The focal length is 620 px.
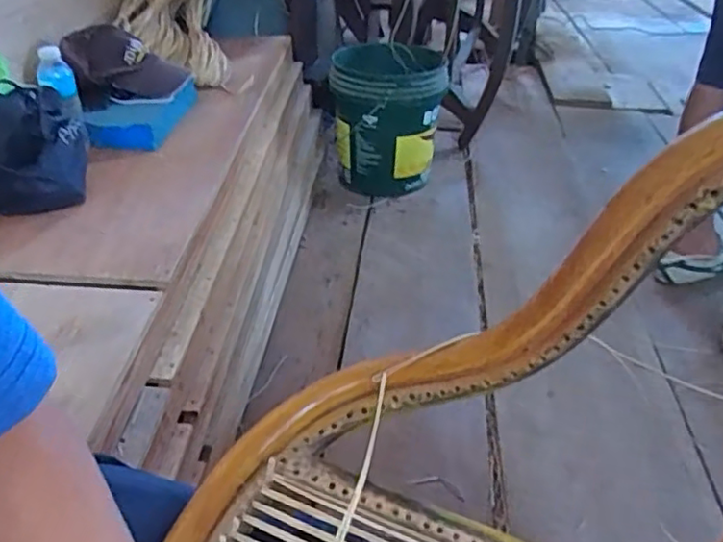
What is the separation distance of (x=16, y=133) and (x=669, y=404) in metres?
1.132

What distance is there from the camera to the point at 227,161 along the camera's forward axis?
43.26 inches

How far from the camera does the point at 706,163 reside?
353 millimetres

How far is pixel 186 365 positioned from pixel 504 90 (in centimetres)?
194.5

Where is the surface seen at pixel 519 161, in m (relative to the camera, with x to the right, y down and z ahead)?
(0.466, -0.323, 1.843)

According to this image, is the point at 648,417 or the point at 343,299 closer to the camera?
the point at 648,417

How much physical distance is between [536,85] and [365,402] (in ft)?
7.100

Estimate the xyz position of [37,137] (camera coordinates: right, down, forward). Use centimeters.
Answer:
(-48.8, -20.0, 91.7)

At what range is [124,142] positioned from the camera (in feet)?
3.667

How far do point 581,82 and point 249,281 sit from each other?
6.811ft

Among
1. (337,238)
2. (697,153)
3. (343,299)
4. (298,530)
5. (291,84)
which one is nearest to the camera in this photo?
(697,153)

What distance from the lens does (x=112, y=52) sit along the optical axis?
1.203m

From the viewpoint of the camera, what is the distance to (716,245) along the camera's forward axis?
1.353 meters

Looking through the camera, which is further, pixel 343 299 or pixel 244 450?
pixel 343 299

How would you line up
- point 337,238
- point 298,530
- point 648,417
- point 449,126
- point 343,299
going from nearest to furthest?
point 298,530 → point 648,417 → point 343,299 → point 337,238 → point 449,126

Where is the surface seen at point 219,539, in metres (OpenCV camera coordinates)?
(-0.100, 0.188, 0.435)

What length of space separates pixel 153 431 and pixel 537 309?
1.590 feet

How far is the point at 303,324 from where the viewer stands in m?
1.249

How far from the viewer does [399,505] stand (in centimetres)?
49.0

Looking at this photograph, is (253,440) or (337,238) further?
(337,238)

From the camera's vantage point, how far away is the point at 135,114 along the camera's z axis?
117.3 centimetres

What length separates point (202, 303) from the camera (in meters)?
0.885

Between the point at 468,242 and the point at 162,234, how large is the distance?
78.7 centimetres
